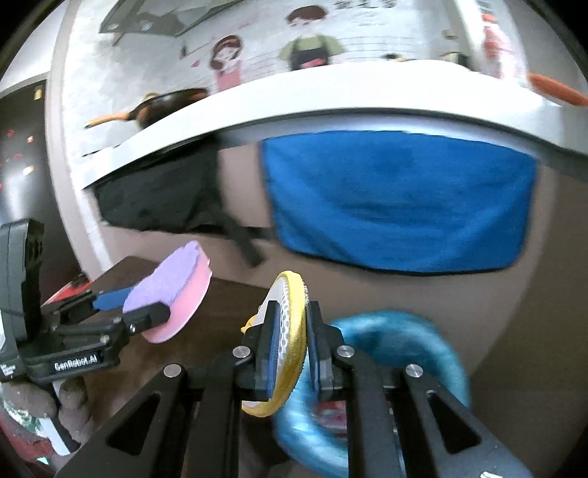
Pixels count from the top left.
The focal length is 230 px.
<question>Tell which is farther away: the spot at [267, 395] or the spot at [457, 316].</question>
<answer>The spot at [457, 316]</answer>
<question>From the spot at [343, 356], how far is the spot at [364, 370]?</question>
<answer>1.0cm</answer>
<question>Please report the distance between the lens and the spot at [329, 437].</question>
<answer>16.8cm</answer>
